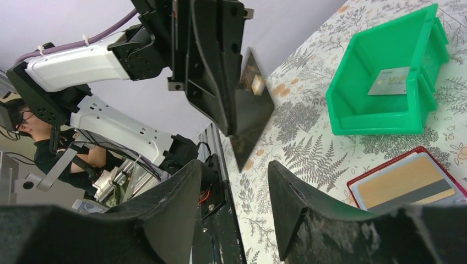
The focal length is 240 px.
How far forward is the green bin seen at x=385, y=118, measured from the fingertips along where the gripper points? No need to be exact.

13 cm

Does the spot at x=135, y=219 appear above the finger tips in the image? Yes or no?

no

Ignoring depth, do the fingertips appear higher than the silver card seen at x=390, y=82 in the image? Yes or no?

no

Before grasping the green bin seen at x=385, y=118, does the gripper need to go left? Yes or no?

no

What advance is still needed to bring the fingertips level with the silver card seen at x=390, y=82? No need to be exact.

23 cm

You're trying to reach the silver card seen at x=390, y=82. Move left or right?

right

